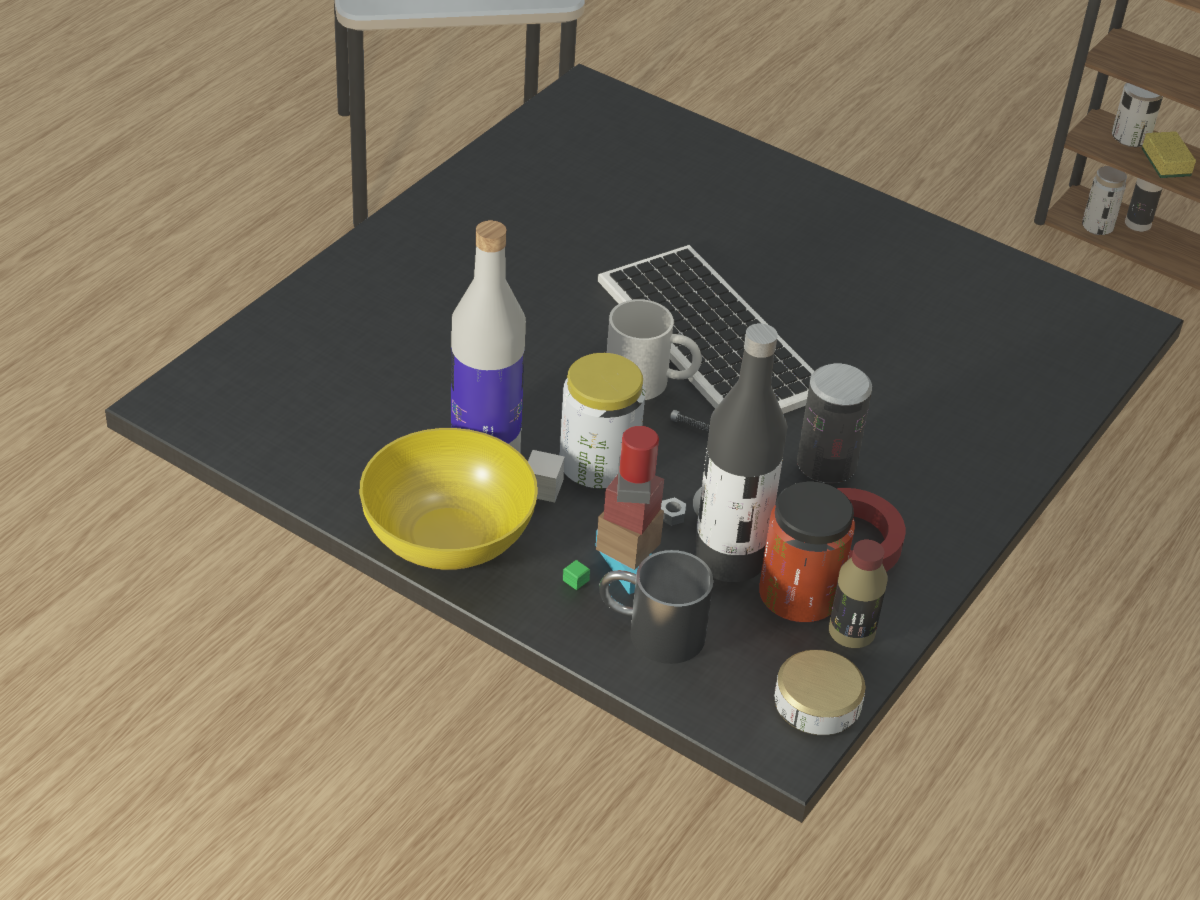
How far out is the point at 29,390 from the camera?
136.85 inches

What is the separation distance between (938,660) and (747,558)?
114.0 centimetres

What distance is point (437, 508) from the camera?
7.069 feet

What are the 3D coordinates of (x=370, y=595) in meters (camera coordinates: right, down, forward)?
(-0.356, 0.226, 3.175)

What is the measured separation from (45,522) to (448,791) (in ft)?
2.743

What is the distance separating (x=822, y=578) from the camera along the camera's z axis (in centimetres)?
202.2

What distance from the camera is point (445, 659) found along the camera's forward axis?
3.088 m

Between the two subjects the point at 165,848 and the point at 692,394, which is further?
the point at 165,848

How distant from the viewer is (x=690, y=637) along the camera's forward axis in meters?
2.001

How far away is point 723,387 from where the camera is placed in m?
2.304

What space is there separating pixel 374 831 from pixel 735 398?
1.142 m

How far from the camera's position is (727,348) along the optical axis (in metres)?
2.355

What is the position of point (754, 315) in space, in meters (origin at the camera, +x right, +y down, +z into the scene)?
(0.182, -0.158, 2.407)

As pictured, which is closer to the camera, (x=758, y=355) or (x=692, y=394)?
(x=758, y=355)

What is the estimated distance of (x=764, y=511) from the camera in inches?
80.65

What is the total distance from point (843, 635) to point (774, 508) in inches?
5.72

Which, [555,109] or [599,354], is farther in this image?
[555,109]
